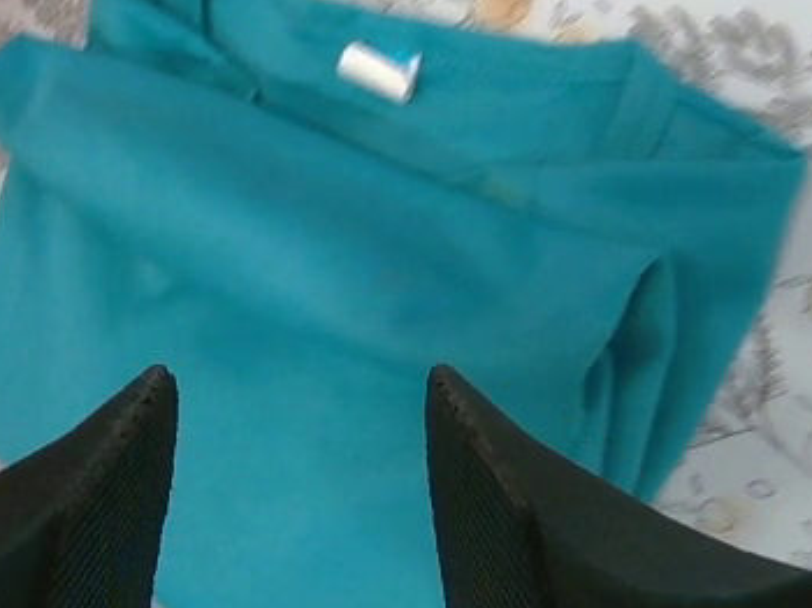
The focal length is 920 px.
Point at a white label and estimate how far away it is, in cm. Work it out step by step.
Location: (365, 68)
Opposite edges: (338, 63), (415, 81)
Size in pixels = sqrt((415 - 338)^2 + (81 - 63)^2) = 79 px
Physical size: about 2.6 cm
Depth = focal length * physical size / size in pixels = 920 * 2.6 / 79 = 30.3 cm
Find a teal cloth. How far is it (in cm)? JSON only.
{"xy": [555, 226], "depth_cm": 24.3}
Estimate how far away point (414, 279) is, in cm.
23.1
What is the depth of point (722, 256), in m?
0.241
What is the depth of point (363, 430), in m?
0.280
